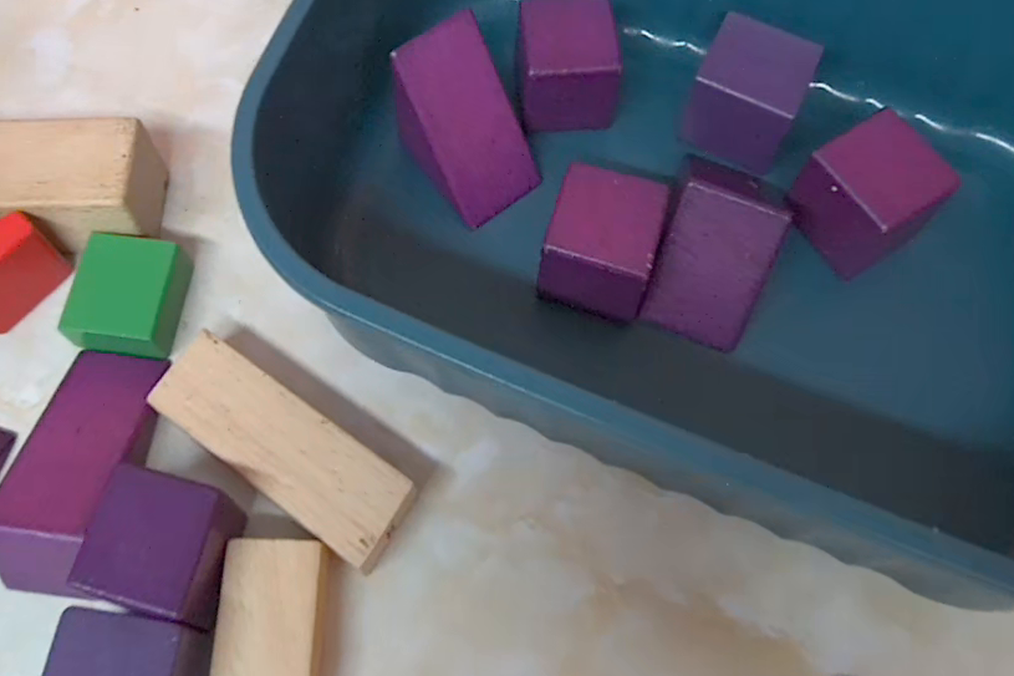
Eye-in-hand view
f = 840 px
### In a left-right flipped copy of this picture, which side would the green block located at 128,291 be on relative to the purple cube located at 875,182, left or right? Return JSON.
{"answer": "right"}

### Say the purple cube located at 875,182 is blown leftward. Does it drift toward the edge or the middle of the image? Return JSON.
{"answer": "the middle"}

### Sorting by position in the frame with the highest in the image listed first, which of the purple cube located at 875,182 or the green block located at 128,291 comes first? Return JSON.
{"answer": "the purple cube"}

